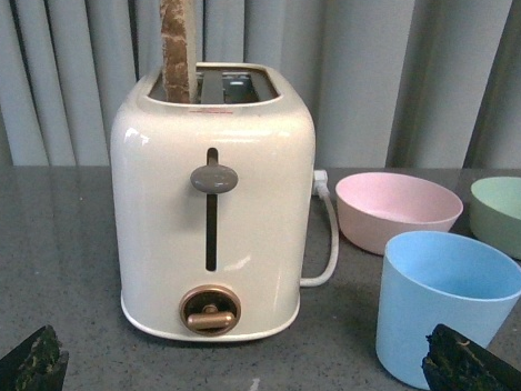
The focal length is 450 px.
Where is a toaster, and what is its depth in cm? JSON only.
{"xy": [212, 173], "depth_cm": 22.1}
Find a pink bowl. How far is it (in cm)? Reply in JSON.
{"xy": [380, 204], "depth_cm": 49.1}
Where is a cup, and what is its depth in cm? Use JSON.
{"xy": [454, 281], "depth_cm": 29.7}
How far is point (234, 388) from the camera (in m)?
0.283
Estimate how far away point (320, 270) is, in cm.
39.9
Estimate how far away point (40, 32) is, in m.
0.526
